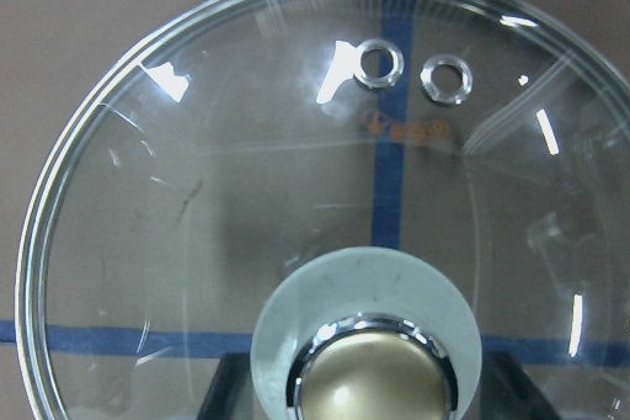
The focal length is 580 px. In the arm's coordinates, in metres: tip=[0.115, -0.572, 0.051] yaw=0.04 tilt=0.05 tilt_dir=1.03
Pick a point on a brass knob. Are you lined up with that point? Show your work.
Brass knob: pixel (375, 394)
Spot straight below the gripper: (367, 384)
Gap right in the image: about 0.000 m
Gap up in the image: about 0.004 m
Image right, in the arm's axes = (cos(yaw), sin(yaw)) = (cos(0.04), sin(0.04)) = (0.999, 0.040)
Image up, in the arm's axes = (-sin(yaw), cos(yaw)) = (-0.040, 0.999)
Move = gap right * image right + gap up * image up = 0.000 * (0.999, 0.040) + 0.004 * (-0.040, 0.999) = (0.000, 0.004) m
Target = tip + move = (0.115, -0.572) + (0.000, 0.004) = (0.115, -0.568) m
Distance to move = sqrt(0.000^2 + 0.004^2) = 0.004 m
Lined up (within 0.02 m)? 0.004 < 0.02, so yes
